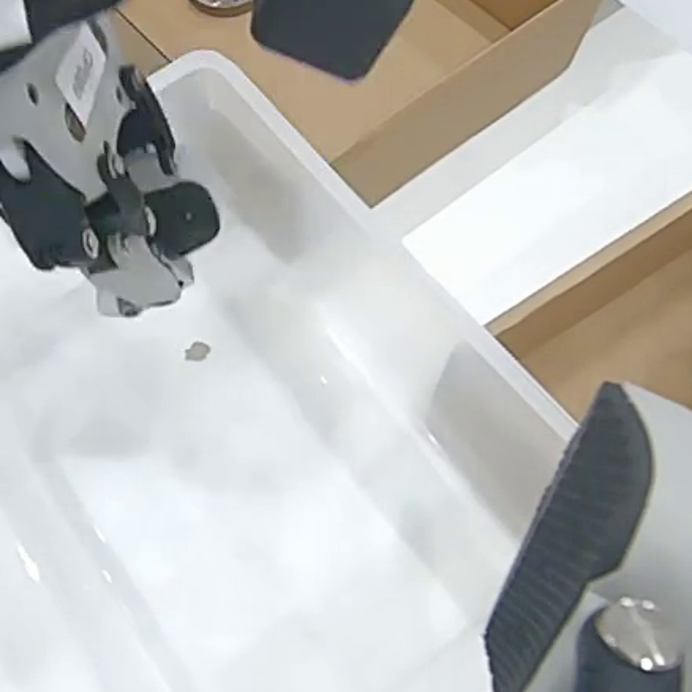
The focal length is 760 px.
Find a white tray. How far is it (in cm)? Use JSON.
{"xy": [269, 537], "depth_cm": 36.2}
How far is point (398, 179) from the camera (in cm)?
42.1
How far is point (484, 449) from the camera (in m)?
0.34
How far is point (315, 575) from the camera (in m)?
0.35
